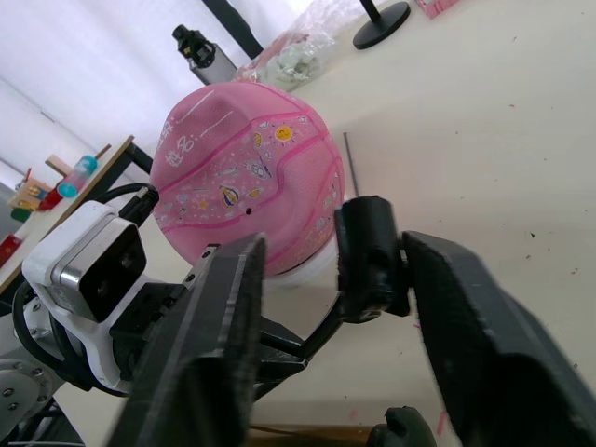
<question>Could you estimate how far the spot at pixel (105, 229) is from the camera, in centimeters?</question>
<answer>17</answer>
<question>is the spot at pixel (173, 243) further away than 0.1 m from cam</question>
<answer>Yes</answer>
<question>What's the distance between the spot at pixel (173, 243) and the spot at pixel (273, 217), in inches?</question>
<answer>4</answer>
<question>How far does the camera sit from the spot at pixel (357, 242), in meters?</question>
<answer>0.09</answer>
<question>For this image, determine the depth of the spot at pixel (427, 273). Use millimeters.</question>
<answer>83</answer>
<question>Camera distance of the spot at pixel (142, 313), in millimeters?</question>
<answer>191</answer>
